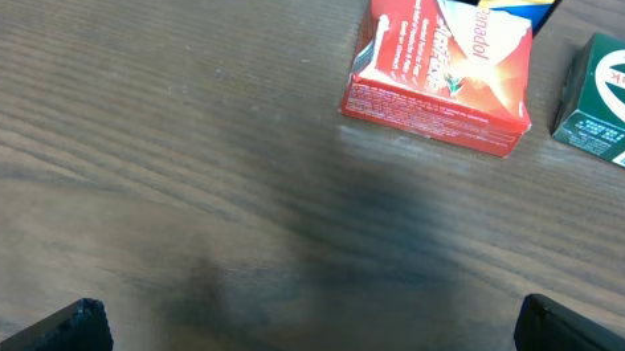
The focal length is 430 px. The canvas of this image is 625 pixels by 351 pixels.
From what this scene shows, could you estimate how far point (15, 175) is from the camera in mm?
193

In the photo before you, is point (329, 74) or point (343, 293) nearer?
point (343, 293)

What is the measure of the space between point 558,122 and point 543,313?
6.85 inches

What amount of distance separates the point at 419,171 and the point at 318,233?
6.0 centimetres

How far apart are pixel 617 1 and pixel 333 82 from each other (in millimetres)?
209

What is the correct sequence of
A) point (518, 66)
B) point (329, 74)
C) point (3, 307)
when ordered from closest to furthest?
point (3, 307)
point (518, 66)
point (329, 74)

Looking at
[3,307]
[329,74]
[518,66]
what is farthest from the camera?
[329,74]

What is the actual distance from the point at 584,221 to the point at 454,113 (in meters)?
0.082

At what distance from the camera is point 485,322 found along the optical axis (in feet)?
0.596

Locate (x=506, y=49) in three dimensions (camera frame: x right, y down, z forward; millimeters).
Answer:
(95, -62, 210)

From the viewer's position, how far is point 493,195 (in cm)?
21.0

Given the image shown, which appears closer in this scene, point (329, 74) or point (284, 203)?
point (284, 203)

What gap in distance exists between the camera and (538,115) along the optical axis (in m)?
0.235

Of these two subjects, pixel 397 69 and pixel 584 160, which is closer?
pixel 397 69

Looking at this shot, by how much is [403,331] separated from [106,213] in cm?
13.7

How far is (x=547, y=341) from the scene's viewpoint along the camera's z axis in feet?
0.264

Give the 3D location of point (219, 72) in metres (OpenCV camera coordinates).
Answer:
(-0.050, -0.056, 0.230)

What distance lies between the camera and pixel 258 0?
257mm

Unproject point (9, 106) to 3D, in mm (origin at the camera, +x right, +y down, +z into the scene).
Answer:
(-151, -34, 209)

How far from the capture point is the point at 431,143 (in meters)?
0.220

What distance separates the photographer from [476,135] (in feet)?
0.686

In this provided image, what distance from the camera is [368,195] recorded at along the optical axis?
0.670 ft

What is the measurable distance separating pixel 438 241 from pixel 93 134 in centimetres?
17.2
